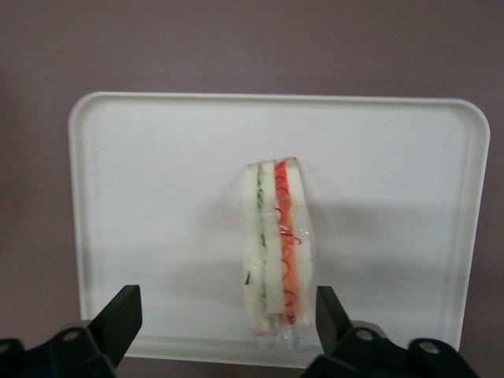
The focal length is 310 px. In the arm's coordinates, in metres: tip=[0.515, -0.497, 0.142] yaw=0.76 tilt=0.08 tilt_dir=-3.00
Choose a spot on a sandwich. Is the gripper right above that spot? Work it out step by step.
Sandwich: at (278, 251)
Where the gripper would land: (242, 254)
Gap right in the picture ≈ 0.027 m
Gap up in the picture ≈ 0.004 m
Picture right, in the arm's axes = (cos(yaw), sin(yaw)) = (cos(0.76), sin(0.76)) = (0.725, 0.689)
Picture up, in the arm's axes = (-sin(yaw), cos(yaw)) = (-0.689, 0.725)
Move = gap right × picture right + gap up × picture up = 0.027 × (0.725, 0.689) + 0.004 × (-0.689, 0.725) = (0.017, 0.022) m
Target = tip + move = (0.515, -0.497) + (0.017, 0.022) = (0.532, -0.475) m
Length of the move = √(0.017² + 0.022²) = 0.028 m
Lined up (within 0.02 m)? 0.028 ≥ 0.02, so no
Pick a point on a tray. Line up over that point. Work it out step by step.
Tray: at (109, 198)
Where the gripper would land: (242, 254)
Gap right in the picture ≈ -0.137 m
Gap up in the picture ≈ 0.033 m
Picture right, in the arm's axes = (cos(yaw), sin(yaw)) = (cos(0.76), sin(0.76)) = (0.725, 0.689)
Picture up, in the arm's axes = (-sin(yaw), cos(yaw)) = (-0.689, 0.725)
Move = gap right × picture right + gap up × picture up = -0.137 × (0.725, 0.689) + 0.033 × (-0.689, 0.725) = (-0.122, -0.070) m
Target = tip + move = (0.515, -0.497) + (-0.122, -0.070) = (0.393, -0.567) m
Length of the move = √((-0.122)² + (-0.070)²) = 0.141 m
Lined up already (within 0.02 m)? 0.141 ≥ 0.02, so no
